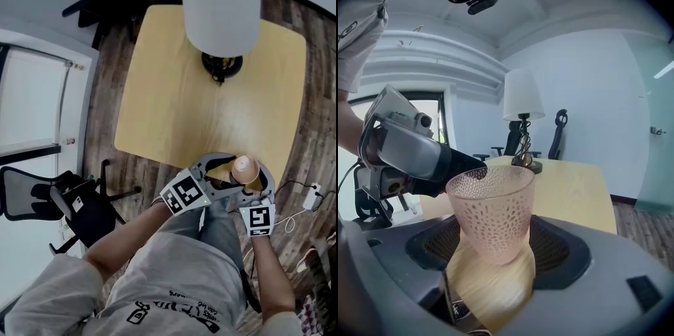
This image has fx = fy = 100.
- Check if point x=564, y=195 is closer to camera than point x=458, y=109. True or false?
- True
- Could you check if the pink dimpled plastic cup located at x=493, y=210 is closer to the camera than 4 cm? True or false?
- False
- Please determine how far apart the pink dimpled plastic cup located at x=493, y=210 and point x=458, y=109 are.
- 160.4 cm
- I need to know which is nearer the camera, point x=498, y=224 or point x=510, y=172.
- Point x=498, y=224
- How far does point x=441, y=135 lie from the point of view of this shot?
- 144.1 cm
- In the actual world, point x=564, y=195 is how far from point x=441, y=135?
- 185.1 cm
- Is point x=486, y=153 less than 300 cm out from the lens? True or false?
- True
